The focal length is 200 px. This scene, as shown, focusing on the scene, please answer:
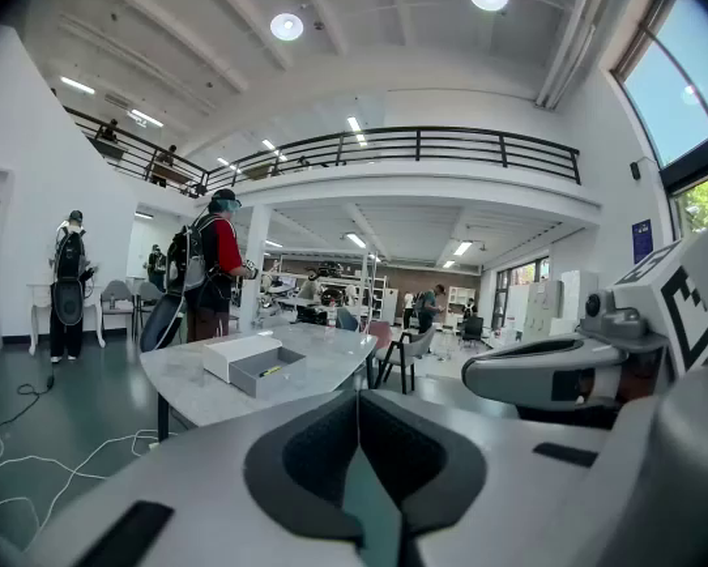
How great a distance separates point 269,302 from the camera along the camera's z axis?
325.3cm

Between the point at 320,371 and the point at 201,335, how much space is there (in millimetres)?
1107

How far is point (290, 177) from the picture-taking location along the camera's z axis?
2.93 m

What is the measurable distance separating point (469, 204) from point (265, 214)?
3.28 m

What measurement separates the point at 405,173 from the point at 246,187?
113.79 inches

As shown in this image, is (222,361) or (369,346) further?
(369,346)

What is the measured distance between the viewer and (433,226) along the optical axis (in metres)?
4.21

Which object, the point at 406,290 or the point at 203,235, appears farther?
the point at 406,290

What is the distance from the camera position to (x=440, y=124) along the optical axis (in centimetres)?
246.5

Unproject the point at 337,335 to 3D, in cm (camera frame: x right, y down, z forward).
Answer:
(-10.8, 33.9, 126.1)

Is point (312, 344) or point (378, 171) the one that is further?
point (378, 171)

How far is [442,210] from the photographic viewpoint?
3.42 meters

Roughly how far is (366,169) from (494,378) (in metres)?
2.93

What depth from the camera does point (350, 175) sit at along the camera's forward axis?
259.9cm

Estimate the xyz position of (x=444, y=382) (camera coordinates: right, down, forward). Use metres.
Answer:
(1.269, 1.363, 2.406)

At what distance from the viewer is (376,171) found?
248.3 cm

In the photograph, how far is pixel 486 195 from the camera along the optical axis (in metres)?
2.11

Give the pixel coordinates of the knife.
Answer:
(271, 370)
